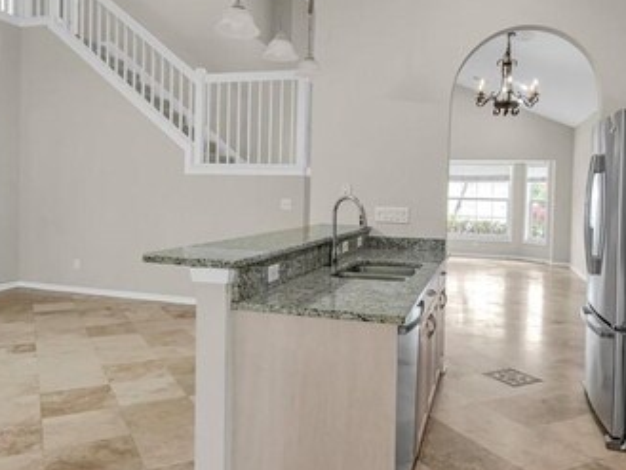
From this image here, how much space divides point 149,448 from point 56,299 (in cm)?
419

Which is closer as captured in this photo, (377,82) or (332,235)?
(332,235)

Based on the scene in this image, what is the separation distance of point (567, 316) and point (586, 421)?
11.0 feet

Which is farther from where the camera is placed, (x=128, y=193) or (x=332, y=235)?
(x=128, y=193)

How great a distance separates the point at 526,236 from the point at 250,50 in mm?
6837

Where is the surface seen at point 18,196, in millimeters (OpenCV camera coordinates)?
(-3637, -473, 7107)

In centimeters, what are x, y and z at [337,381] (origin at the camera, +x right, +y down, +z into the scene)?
(9, 53, 212)

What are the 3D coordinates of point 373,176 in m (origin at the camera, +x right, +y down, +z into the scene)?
(0.47, -0.46, 4.44)

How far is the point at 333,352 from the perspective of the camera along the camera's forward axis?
2.12 m

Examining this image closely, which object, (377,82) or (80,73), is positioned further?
(80,73)

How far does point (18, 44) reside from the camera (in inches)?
274

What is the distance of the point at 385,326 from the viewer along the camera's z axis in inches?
81.4

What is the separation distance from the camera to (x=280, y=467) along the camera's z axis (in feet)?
7.22

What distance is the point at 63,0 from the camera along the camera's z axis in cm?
698

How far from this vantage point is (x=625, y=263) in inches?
120

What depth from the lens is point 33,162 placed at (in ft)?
23.1

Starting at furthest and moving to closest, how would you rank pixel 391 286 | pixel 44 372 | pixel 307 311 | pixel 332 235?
pixel 44 372 → pixel 332 235 → pixel 391 286 → pixel 307 311

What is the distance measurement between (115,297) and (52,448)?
3.93 m

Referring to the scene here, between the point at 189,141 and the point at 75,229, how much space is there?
184 centimetres

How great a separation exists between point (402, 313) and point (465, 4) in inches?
120

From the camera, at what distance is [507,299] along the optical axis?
7618mm

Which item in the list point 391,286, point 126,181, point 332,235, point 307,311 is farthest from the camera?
point 126,181

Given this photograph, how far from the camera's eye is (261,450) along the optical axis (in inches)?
87.5
